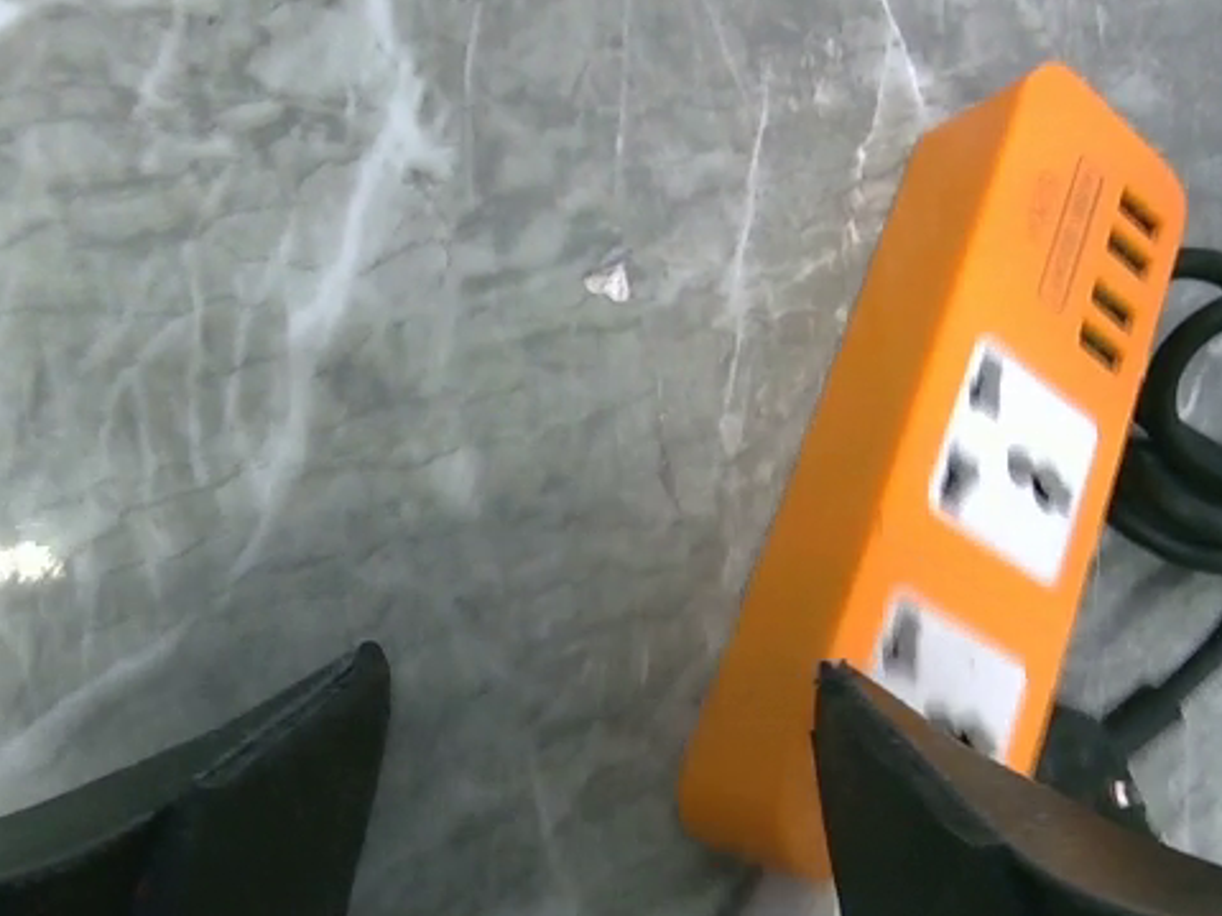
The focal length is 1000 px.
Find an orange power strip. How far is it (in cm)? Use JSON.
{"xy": [934, 529], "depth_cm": 16.6}
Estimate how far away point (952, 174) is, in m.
0.193
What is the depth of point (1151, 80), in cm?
25.0
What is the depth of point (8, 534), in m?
0.134
